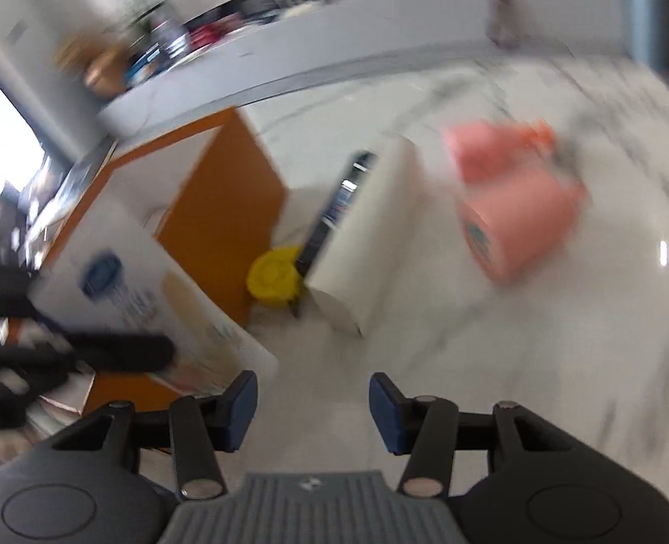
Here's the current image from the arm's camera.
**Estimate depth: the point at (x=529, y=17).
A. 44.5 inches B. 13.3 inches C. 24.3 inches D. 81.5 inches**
A

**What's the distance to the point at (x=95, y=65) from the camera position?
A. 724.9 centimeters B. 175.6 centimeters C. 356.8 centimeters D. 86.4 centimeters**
B

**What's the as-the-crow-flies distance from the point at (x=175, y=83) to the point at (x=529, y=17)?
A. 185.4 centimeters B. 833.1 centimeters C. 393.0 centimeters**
A

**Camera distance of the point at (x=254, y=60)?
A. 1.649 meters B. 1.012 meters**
A

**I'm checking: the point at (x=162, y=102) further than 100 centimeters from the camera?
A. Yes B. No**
A

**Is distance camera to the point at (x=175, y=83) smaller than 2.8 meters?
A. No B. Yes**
B

